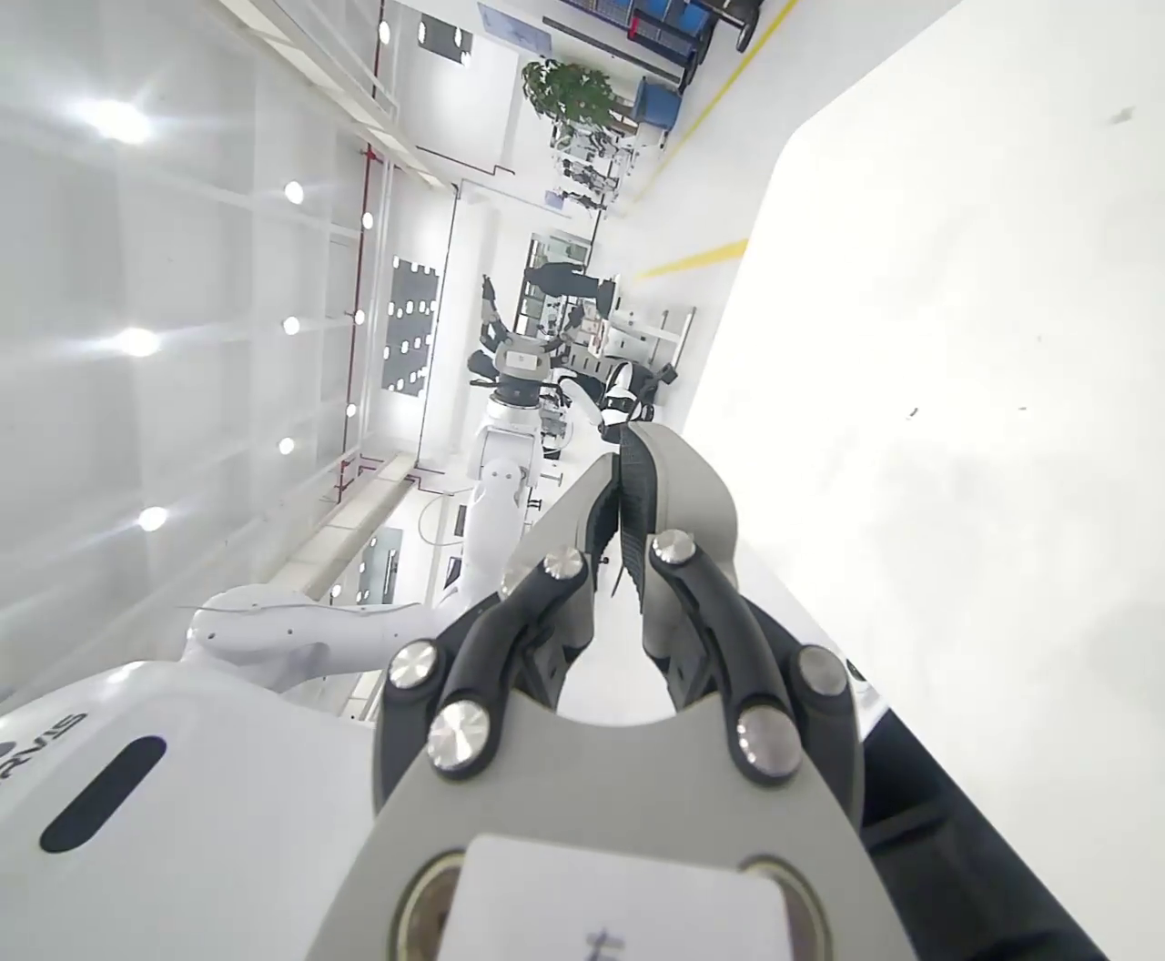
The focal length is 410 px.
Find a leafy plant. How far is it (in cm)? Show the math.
Position in the image: (560, 91)
Edges: (523, 83), (618, 102)
Size in the image = √((618 − 523)² + (102 − 83)²) = 97 px
Physical size ≈ 108.4 cm
Distance = focal length × physical size / size in the image = 410 × 108.4 / 97 = 458.2 cm
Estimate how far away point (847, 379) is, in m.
0.415
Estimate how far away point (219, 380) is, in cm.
516.1
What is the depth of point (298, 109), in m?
5.365
